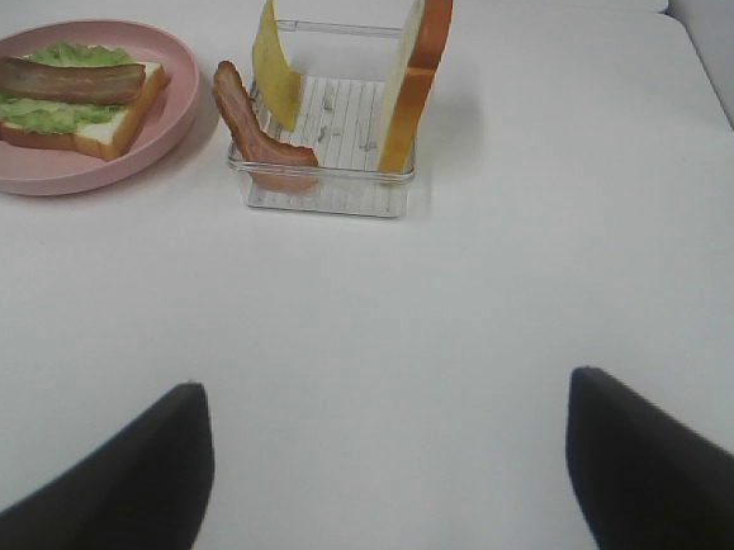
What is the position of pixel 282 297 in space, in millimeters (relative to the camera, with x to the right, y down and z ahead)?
(-57, 15, 430)

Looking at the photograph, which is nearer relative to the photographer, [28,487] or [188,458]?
[188,458]

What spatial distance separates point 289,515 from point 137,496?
0.273 meters

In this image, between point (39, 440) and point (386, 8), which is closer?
point (39, 440)

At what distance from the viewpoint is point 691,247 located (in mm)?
464

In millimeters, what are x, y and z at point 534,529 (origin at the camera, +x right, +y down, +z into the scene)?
(89, 134, 341)

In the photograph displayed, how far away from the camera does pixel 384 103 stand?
20.21 inches

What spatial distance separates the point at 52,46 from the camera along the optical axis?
21.82 inches

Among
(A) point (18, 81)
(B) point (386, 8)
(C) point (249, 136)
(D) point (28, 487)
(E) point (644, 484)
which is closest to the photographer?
(E) point (644, 484)

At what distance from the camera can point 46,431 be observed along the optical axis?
1.214ft

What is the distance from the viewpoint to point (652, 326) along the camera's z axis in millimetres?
421

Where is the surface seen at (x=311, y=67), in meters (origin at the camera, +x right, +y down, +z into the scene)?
(-0.051, -0.191, 0.581)

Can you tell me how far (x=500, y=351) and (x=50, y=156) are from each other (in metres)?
0.376

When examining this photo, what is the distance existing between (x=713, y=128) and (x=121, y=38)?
0.533 metres

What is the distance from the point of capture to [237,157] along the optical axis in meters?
0.454

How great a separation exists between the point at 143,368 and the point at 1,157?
0.235 meters

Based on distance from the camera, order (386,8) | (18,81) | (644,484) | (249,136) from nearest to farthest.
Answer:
(644,484) < (249,136) < (18,81) < (386,8)

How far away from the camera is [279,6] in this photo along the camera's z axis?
65.1 cm

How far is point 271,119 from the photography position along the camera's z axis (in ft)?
1.693

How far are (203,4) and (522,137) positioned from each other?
0.359 m

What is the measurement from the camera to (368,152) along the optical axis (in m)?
0.521

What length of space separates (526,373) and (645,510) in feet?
1.026

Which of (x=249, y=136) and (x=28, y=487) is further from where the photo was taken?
(x=249, y=136)
